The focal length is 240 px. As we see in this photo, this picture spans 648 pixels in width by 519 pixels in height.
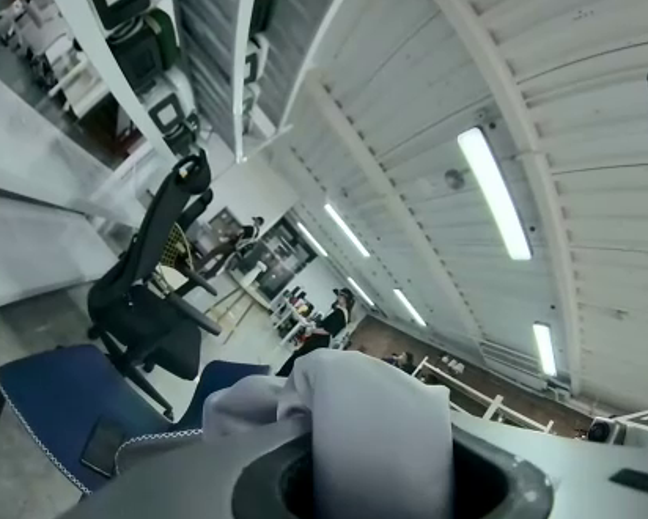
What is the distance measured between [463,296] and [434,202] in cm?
184.4

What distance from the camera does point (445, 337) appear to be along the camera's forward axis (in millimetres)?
4611

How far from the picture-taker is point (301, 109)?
11.158 ft

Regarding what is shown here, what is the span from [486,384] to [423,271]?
2.518m

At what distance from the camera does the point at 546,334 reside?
1.798 metres

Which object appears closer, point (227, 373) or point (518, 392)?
point (227, 373)

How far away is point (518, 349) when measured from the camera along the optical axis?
2.991 meters

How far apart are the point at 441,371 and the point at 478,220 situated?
10.513ft

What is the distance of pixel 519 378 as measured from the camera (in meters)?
2.931

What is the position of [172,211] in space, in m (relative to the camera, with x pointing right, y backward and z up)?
(-0.675, -1.027, 0.220)

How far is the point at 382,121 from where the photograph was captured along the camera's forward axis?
2.436m

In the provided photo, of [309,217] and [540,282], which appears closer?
[540,282]

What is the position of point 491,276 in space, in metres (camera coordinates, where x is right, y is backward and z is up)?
(2.146, -2.569, -0.169)

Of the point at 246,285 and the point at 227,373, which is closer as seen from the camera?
the point at 227,373

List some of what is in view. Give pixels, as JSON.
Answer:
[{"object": "blue chair", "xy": [68, 395]}, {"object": "cloth", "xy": [351, 419]}]

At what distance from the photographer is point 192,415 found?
0.573 m

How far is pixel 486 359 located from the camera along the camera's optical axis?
3572 mm

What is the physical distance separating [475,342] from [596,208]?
3.450 metres
